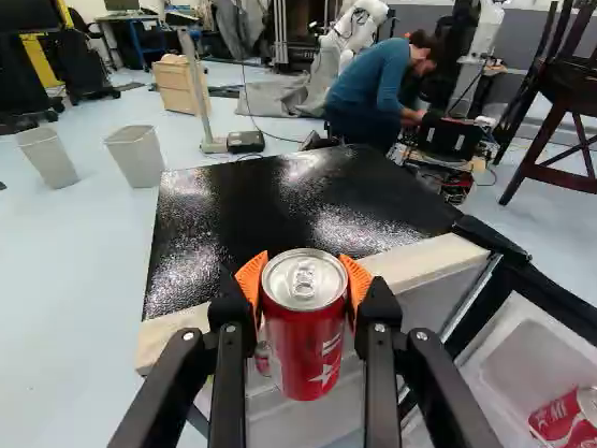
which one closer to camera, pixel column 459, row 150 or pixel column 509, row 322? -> That's pixel column 509, row 322.
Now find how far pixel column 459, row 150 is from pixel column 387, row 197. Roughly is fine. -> Best guess: 131 centimeters.
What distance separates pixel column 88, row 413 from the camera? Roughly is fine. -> 88 centimeters from the camera.
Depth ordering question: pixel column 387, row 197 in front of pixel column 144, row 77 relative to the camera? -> Yes.
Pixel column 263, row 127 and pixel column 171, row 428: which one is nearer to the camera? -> I'd say pixel column 171, row 428.
